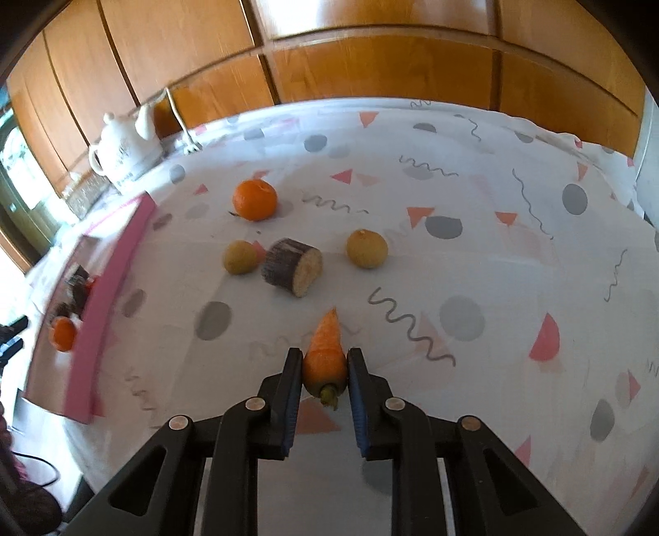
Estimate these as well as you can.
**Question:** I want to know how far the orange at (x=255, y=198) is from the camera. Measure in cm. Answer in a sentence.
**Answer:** The distance from the camera to the orange at (x=255, y=198) is 19.8 centimetres.

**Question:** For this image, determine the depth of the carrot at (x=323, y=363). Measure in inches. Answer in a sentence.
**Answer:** The carrot at (x=323, y=363) is at a depth of 4.1 inches.

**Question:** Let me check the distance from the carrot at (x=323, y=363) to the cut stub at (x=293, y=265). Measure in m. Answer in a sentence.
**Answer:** The actual distance between the carrot at (x=323, y=363) and the cut stub at (x=293, y=265) is close to 0.064 metres.

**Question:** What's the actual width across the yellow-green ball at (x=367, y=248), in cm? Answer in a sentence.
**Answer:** To fit around the yellow-green ball at (x=367, y=248), the fingers should spread 2.7 centimetres.

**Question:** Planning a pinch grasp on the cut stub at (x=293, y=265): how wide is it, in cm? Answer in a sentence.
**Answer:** The real width of the cut stub at (x=293, y=265) is roughly 3.6 centimetres.

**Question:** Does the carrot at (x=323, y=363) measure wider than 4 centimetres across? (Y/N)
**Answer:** N

